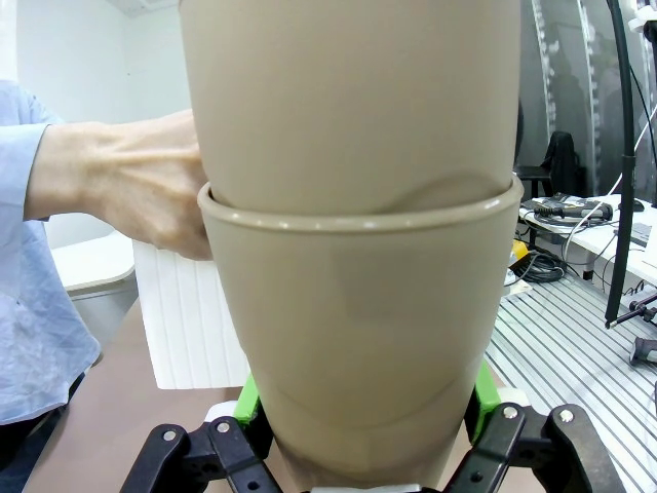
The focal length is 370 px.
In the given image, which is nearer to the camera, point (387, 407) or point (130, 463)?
point (387, 407)

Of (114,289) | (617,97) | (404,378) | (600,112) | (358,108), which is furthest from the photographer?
(600,112)

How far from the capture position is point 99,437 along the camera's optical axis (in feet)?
1.23

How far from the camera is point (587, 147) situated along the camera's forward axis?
254.9 centimetres

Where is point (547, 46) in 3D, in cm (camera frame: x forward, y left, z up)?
(262.4, -200.0, 189.4)

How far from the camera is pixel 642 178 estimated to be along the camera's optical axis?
2.10 metres

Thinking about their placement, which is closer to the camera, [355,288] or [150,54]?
[355,288]

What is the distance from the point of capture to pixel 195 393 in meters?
0.46

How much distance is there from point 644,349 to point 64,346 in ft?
3.31

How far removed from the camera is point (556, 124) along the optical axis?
2.84 m

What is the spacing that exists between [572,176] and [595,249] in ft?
6.65

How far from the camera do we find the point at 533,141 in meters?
3.14

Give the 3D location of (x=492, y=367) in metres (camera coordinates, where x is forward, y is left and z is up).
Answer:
(0.621, -0.300, -0.210)

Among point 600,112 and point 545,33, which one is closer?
point 600,112

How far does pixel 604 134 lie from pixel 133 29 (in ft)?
13.62

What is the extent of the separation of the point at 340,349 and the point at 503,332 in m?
0.76

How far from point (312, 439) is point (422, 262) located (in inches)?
2.34

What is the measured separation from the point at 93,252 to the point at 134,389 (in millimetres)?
1058

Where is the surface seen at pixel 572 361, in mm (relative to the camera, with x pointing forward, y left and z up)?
(577, -457, -203)

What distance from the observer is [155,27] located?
2662 millimetres

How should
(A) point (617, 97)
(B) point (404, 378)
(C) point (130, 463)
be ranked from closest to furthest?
(B) point (404, 378)
(C) point (130, 463)
(A) point (617, 97)

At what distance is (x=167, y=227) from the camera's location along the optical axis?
197mm

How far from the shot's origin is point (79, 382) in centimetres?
50.5
